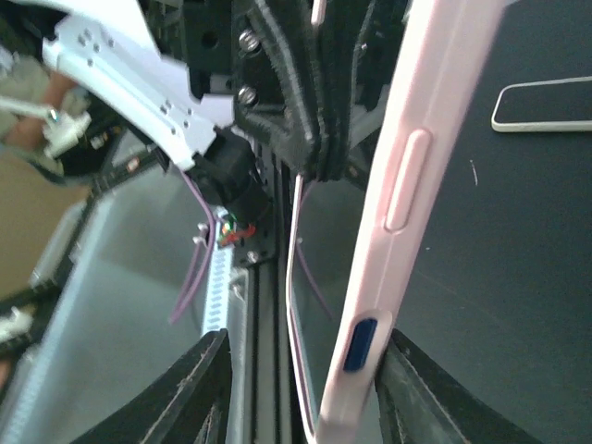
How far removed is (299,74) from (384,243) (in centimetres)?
5.1

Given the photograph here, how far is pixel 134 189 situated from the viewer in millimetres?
861

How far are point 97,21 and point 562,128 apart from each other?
1.719ft

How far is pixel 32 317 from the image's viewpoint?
73.5 cm

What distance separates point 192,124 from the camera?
0.443 metres

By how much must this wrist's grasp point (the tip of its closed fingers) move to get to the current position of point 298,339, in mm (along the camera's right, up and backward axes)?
(4, -99, -318)

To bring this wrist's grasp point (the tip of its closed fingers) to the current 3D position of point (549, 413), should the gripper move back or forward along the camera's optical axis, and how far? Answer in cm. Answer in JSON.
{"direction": "forward", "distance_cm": 17.6}

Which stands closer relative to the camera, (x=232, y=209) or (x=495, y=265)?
(x=495, y=265)

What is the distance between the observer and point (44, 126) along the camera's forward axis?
1.305 meters

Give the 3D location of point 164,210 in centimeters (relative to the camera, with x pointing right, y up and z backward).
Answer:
(-25.9, 2.6, -73.1)

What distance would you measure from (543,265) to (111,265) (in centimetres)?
70.1

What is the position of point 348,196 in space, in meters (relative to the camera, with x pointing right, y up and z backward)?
(0.079, 0.038, -0.510)

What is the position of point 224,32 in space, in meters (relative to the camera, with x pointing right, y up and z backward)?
(-0.029, 0.080, -0.152)

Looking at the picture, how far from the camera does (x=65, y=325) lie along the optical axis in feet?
2.173

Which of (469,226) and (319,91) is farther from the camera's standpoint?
(469,226)

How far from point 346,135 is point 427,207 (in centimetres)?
3.3

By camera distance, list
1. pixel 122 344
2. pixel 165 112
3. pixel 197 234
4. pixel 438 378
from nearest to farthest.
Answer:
1. pixel 438 378
2. pixel 165 112
3. pixel 122 344
4. pixel 197 234

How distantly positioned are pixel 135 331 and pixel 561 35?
0.749 metres

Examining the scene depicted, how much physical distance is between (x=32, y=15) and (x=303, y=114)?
413 millimetres

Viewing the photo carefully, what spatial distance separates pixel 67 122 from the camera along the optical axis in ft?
4.235

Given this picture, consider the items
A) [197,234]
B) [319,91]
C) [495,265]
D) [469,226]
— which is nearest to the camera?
[319,91]

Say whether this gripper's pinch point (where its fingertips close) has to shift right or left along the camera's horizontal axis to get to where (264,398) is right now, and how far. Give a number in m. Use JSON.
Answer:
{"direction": "left", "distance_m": 0.033}

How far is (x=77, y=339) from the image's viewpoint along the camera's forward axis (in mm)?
617

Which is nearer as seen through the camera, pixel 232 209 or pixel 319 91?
pixel 319 91

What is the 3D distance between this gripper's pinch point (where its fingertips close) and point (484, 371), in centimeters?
28.3

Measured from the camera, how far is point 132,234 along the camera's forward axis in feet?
2.421

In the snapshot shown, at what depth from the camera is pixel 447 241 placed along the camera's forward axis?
0.396m
